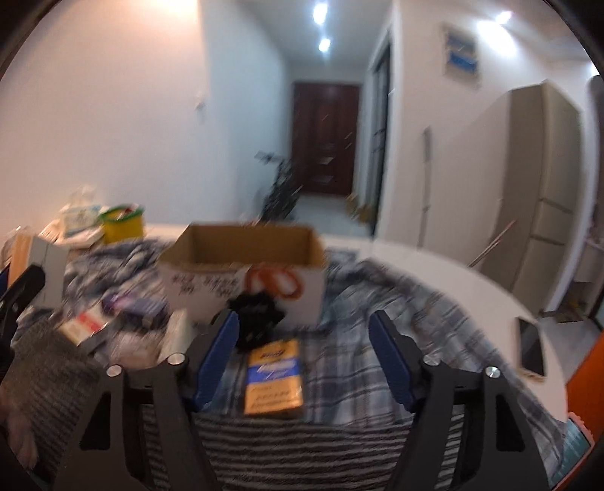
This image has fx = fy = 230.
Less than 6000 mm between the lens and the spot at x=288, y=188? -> yes
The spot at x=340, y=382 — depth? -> 209 mm
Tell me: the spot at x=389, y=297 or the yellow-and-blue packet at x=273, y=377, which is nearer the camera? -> the yellow-and-blue packet at x=273, y=377
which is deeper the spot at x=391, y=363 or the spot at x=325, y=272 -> the spot at x=325, y=272
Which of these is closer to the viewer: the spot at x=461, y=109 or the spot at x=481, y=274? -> the spot at x=461, y=109
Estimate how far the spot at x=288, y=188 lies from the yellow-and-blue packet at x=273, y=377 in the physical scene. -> 2528 mm
